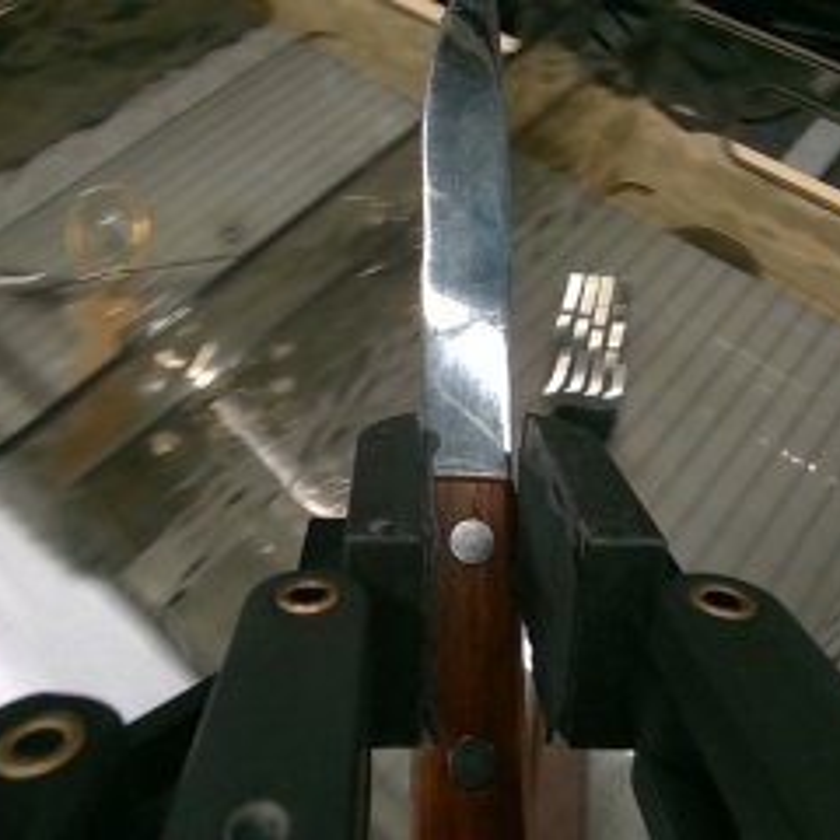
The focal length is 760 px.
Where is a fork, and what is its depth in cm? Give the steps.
Pixel: (589, 376)
Edge pixels: (558, 348), (620, 359)
Size in pixels = √((620 - 558)² + (359 - 348)²) = 63 px
Physical size ≈ 2.1 cm
Distance from the camera = focal length × physical size / size in pixels = 760 × 2.1 / 63 = 25.3 cm
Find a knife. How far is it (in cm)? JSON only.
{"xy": [463, 768], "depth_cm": 8.1}
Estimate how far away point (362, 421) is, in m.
0.252
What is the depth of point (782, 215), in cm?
28.4
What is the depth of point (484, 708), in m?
0.083
